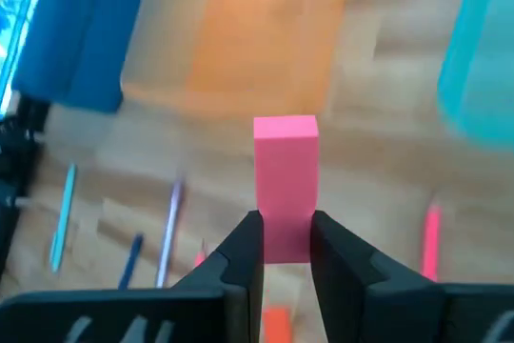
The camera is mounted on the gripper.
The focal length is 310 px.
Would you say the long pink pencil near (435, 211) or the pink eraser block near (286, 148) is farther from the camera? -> the long pink pencil
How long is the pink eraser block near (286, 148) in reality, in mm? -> 48 mm
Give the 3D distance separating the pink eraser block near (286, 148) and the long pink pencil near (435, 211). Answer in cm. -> 15.5 cm
